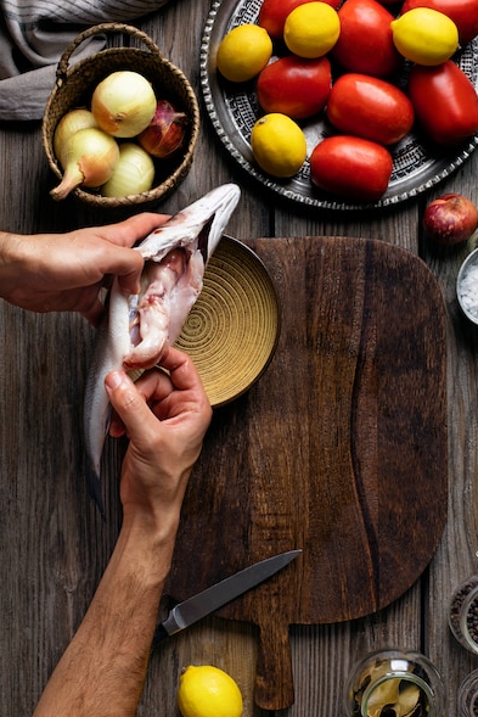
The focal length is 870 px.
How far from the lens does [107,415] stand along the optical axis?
113cm

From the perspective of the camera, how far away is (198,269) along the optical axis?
45.3 inches

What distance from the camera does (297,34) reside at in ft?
4.04

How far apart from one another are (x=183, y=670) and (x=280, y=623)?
16cm

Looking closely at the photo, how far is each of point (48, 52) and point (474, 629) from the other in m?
1.06

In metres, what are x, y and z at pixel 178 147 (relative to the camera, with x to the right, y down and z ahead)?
(-0.09, -0.30, 1.25)

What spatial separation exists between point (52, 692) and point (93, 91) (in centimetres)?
82

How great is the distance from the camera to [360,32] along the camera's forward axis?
4.12 feet

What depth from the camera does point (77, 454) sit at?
1324 millimetres

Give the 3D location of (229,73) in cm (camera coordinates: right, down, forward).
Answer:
(-1, -42, 129)

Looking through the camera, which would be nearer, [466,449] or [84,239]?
[84,239]

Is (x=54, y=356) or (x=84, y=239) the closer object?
(x=84, y=239)

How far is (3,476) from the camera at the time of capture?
52.3 inches

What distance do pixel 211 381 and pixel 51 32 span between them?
58 centimetres

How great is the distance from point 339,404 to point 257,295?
0.20 metres

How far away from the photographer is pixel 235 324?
1.27m

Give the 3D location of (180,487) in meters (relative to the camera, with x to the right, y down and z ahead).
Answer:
(-0.07, 0.16, 1.10)

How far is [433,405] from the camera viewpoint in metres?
1.28

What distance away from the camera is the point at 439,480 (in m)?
1.28

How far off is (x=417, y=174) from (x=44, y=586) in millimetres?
840
